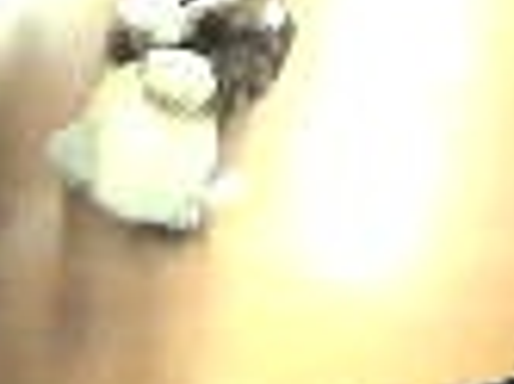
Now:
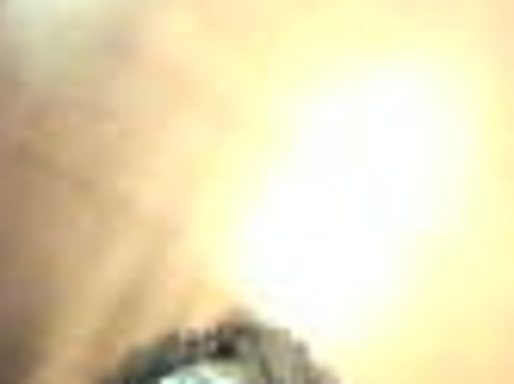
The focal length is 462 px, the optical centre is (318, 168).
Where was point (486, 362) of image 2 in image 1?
[452, 52]
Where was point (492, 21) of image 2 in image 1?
out of view
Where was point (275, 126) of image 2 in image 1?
out of view
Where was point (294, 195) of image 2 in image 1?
out of view
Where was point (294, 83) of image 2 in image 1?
out of view
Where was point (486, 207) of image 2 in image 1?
out of view
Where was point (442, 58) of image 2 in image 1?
out of view
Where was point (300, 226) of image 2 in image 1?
out of view
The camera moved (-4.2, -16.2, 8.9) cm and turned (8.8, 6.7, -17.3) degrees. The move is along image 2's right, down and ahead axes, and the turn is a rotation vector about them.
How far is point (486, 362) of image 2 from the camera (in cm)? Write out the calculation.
In image 1: (452, 52)
Lens distortion: too large to triangulate
Depth by eye ≈ 33.7 cm
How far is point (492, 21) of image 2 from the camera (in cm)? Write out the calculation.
In image 1: out of view, so can't triangulate
Depth by eye ≈ 28.4 cm
